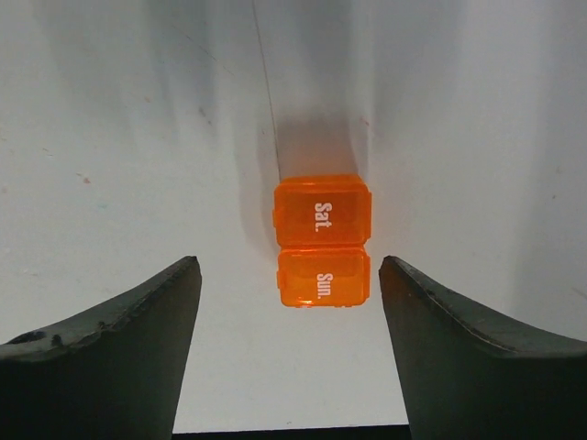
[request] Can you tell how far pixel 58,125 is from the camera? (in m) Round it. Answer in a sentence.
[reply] Measured from the camera, pixel 58,125 is 0.18 meters away.
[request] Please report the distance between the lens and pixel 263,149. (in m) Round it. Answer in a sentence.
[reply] In this image, the depth of pixel 263,149 is roughly 0.18 meters.
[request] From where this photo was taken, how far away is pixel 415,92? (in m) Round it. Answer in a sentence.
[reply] The distance from the camera to pixel 415,92 comes out to 0.17 meters.
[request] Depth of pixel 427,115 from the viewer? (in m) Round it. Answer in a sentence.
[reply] From where the picture was taken, pixel 427,115 is about 0.17 meters away.
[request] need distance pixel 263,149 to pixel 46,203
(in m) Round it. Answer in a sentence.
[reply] From pixel 263,149 to pixel 46,203 it is 0.11 meters.
